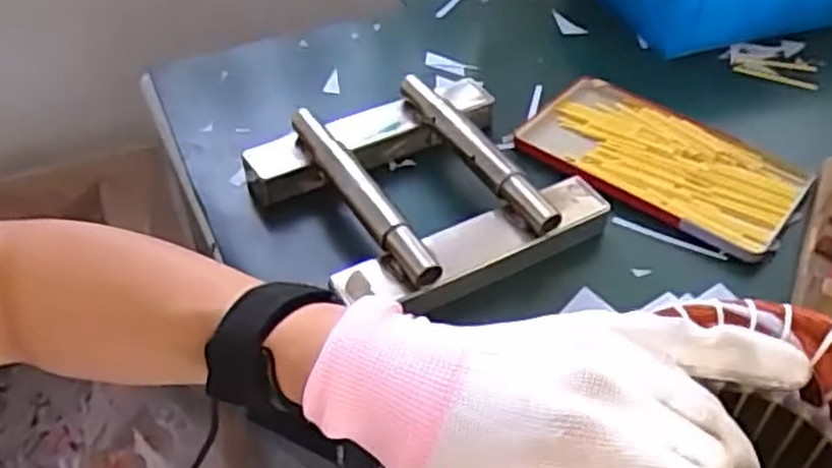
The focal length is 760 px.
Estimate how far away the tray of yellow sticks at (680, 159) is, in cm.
57.6
